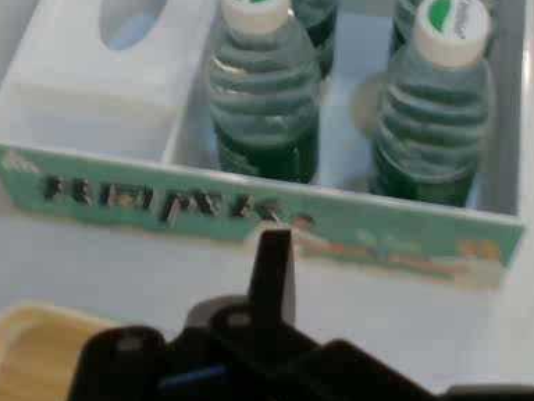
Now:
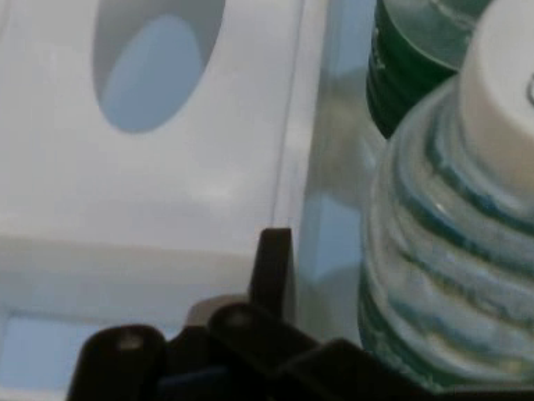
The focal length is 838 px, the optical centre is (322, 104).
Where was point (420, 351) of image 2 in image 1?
[224, 128]
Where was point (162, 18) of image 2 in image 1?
[141, 13]
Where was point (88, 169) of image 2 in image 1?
[91, 64]
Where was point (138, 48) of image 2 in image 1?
[126, 28]
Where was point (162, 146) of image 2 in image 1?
[128, 56]
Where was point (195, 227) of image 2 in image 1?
[139, 90]
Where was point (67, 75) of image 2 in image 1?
[85, 23]
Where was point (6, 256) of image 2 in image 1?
[48, 104]
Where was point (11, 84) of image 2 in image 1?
[58, 25]
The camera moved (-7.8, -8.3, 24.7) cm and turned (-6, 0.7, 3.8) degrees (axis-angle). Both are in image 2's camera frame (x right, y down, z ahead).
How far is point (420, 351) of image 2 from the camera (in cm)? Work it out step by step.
In image 1: (224, 128)
Lens distortion: small
With the camera's turn undone = (224, 128) rotated by (6, -0.7, -3.8) degrees = (212, 47)
Disparity in y = 47 - 351 = -304 px
Pixels from centre = 47 - 104 = -57 px
Depth = (focal length · move down - pixels from centre · move ahead) / disparity = (838 · (-8.3) - (-57) · 24.7) / (-304) = (-6955.4 - (-1407.9)) / (-304) = -5547.5 / (-304) = 18.2 cm
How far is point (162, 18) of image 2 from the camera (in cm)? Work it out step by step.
In image 1: (141, 13)
Lens distortion: small
With the camera's turn undone = (141, 13) rotated by (6, -0.7, -3.8) degrees = (119, -65)
Disparity in y = -65 - 18 = -83 px
Pixels from centre = -65 - 104 = -169 px
Depth = (focal length · move down - pixels from centre · move ahead) / disparity = (838 · (-8.3) - (-169) · 24.7) / (-83) = (-6955.4 - (-4174.3)) / (-83) = -2781.1 / (-83) = 33.5 cm
